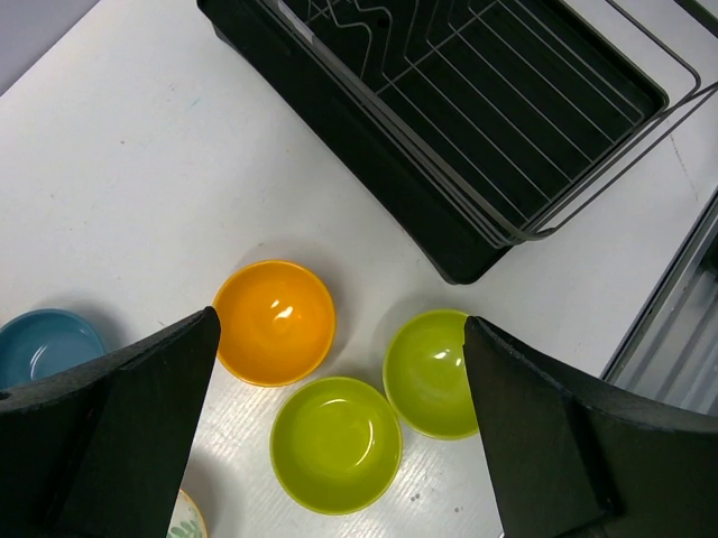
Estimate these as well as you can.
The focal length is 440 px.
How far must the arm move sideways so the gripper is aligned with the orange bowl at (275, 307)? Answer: left by 75 mm
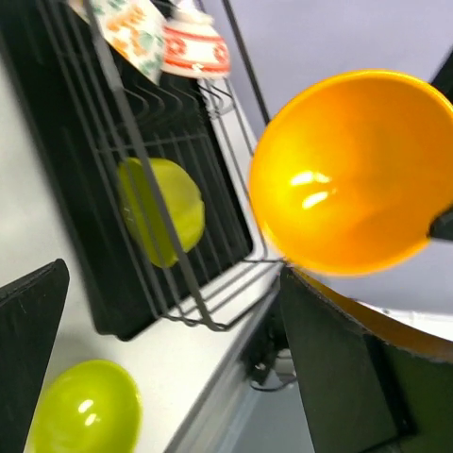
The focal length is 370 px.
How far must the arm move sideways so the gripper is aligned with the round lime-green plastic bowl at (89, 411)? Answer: left by 91 mm
